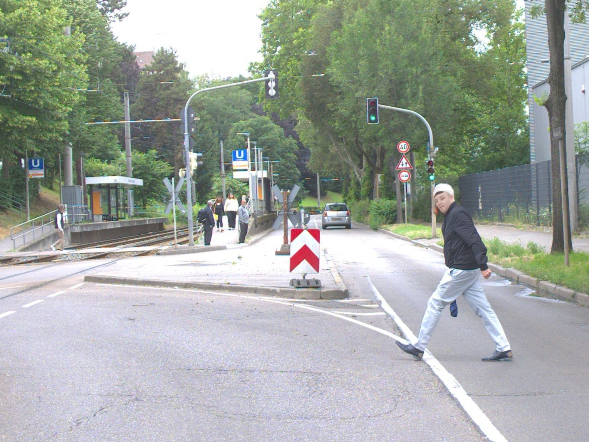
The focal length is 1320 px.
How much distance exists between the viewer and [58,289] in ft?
80.0

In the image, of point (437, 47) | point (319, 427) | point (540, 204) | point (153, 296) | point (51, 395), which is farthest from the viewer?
point (437, 47)

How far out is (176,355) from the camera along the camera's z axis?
13.5 meters

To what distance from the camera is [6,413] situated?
9580 millimetres

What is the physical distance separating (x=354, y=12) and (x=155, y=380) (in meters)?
67.2

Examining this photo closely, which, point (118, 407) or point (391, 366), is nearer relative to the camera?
point (118, 407)

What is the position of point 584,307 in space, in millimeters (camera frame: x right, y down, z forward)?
(4401, 1303, 19970)

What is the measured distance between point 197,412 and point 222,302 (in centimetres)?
1088

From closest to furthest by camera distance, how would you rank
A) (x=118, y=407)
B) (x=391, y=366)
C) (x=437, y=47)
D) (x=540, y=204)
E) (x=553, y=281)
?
1. (x=118, y=407)
2. (x=391, y=366)
3. (x=553, y=281)
4. (x=540, y=204)
5. (x=437, y=47)

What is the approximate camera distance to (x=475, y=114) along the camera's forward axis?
253ft

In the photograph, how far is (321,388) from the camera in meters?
11.0

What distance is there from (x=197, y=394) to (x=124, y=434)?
1.80 m

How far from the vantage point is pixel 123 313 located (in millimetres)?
18523

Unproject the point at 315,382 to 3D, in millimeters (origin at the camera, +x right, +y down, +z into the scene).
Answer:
(185, 1399, 11535)

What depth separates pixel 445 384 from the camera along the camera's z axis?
1118 cm

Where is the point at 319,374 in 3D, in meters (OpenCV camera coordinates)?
(0.23, 1.39, 12.07)

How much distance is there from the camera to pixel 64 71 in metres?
60.5

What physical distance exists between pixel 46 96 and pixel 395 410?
165ft

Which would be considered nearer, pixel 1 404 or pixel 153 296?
pixel 1 404

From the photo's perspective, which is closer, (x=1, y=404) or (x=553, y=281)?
(x=1, y=404)

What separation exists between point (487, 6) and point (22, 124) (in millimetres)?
27529

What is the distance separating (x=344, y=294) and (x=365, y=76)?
1794 inches

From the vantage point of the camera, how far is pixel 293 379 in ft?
37.7
